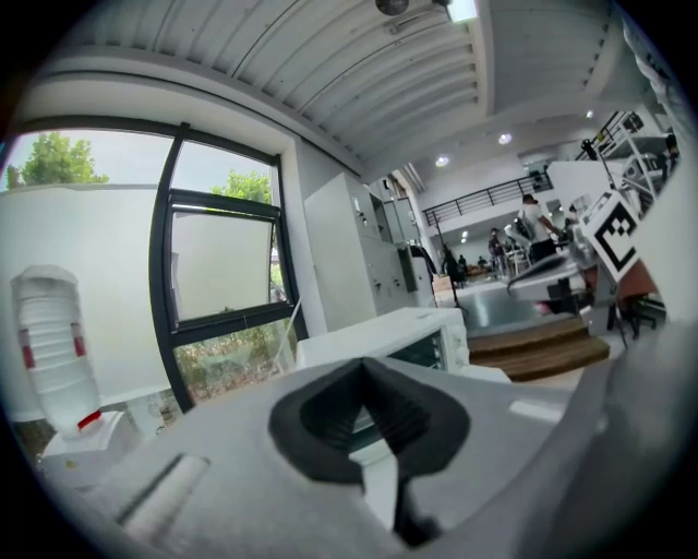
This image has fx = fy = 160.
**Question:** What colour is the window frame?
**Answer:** Black or dark grey

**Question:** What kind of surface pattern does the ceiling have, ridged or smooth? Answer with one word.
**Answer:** Ridged

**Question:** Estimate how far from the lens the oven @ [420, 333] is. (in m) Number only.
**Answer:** 0.34

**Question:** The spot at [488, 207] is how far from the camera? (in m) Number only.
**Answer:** 5.09

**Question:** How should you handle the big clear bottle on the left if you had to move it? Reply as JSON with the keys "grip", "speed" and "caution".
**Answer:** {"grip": "firm and well supported, without crushing the plastic", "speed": "slow", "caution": "it may be heavy with water and could spill if tipped"}

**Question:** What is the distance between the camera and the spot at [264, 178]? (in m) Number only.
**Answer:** 1.29

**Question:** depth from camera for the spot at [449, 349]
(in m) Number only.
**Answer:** 0.37

